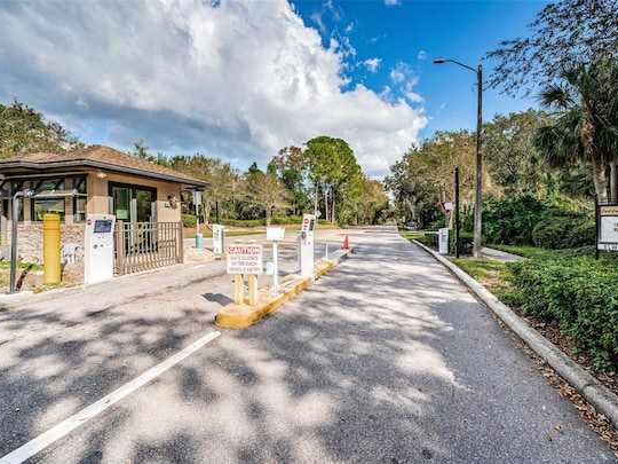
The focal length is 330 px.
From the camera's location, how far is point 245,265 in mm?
4746

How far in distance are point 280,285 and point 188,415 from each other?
4094 millimetres

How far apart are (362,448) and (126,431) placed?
160 cm

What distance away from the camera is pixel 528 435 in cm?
225

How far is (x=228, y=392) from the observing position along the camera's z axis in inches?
111

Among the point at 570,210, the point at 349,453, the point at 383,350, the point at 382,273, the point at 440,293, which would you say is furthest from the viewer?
the point at 570,210

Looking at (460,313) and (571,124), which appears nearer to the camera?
(460,313)

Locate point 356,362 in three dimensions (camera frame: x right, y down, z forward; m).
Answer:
(0.49, 1.34, 3.41)

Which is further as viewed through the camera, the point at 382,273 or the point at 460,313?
the point at 382,273

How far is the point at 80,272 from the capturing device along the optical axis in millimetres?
8931

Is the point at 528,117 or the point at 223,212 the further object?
the point at 223,212

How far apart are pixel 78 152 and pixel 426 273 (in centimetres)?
1273

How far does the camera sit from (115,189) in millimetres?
11231

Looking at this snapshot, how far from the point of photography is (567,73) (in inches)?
268

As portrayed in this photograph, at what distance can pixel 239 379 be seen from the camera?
9.98 ft

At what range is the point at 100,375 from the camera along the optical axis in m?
3.16

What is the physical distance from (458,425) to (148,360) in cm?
294

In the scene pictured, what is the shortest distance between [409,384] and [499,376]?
0.97 metres

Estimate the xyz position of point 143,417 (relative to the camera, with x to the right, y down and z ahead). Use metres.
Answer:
(-1.20, 1.36, 2.49)

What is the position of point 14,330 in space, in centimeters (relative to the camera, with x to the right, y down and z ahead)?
(-383, 128, 450)

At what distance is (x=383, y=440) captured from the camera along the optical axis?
220 centimetres

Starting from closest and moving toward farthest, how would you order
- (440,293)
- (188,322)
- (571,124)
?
(188,322), (440,293), (571,124)

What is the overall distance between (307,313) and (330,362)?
5.89 feet
